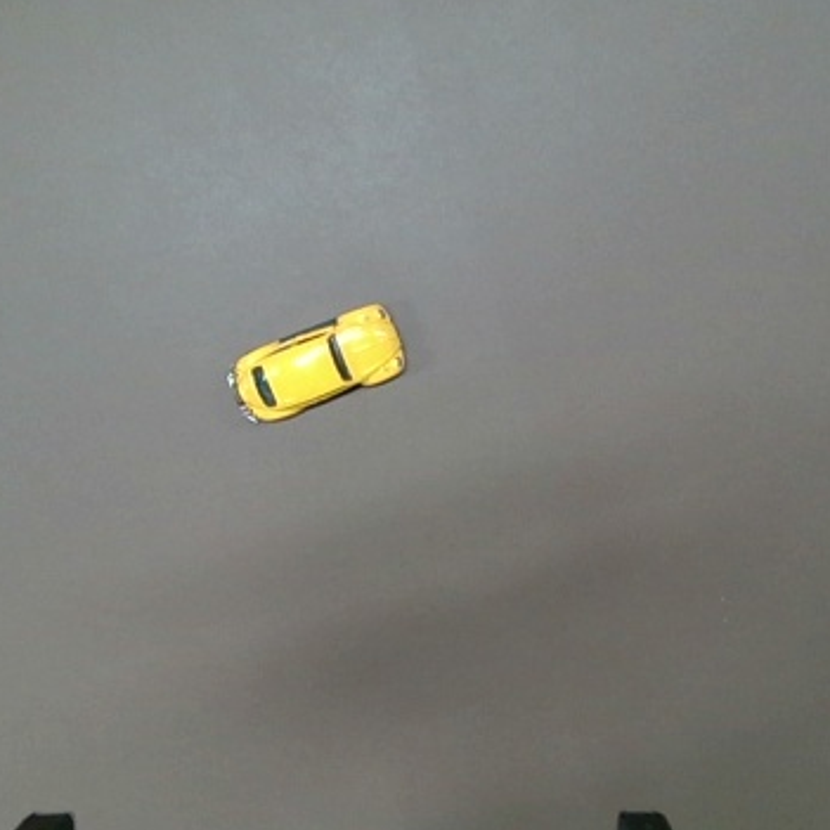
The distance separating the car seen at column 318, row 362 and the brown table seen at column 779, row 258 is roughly 0.297 metres.
